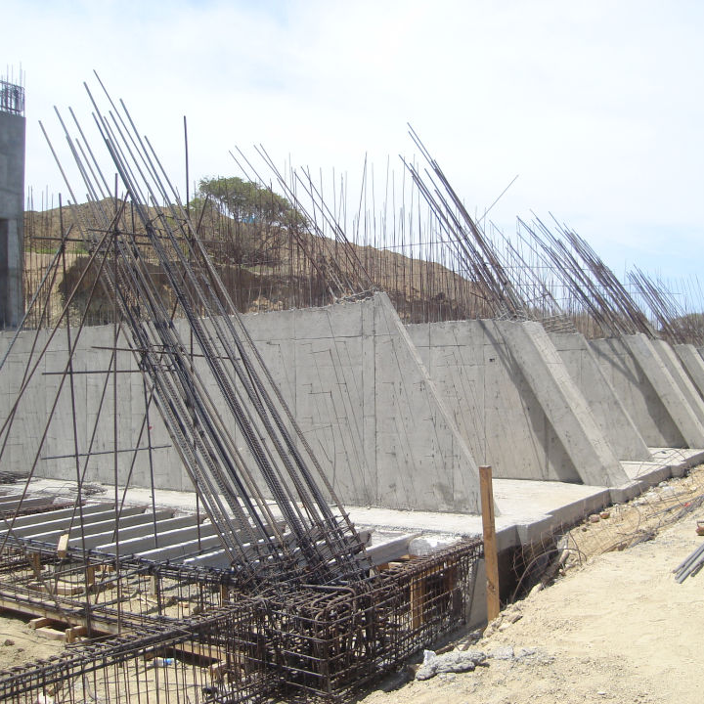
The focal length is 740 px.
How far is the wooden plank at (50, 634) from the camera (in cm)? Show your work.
Edge pixels: (36, 629), (65, 637)
Actual span ≈ 27.6 cm
Span in pixels = √((65 − 36)² + (637 − 629)²) = 30 px
Depth = focal length × actual span ÷ span in pixels = 740 × 27.6 ÷ 30 = 680.8 cm
